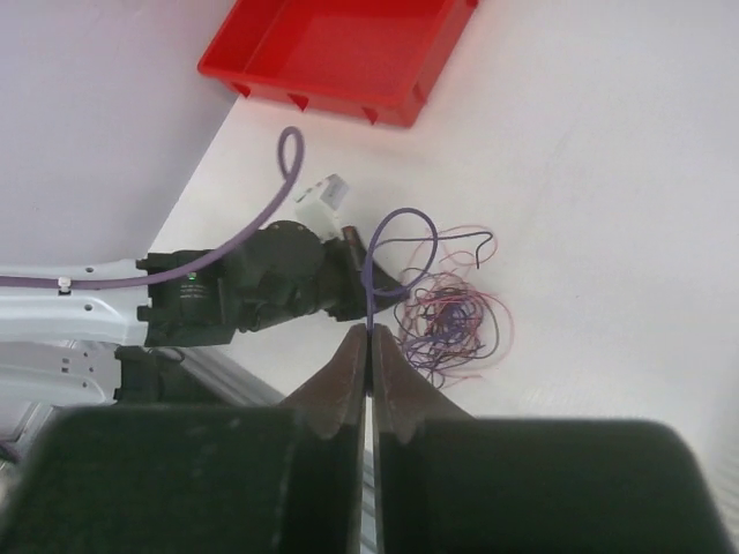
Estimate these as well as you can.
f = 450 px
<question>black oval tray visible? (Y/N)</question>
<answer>N</answer>
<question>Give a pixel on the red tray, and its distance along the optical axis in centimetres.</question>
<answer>(348, 47), 78.7 centimeters</answer>
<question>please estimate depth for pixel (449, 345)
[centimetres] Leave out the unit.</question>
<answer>53.7</answer>
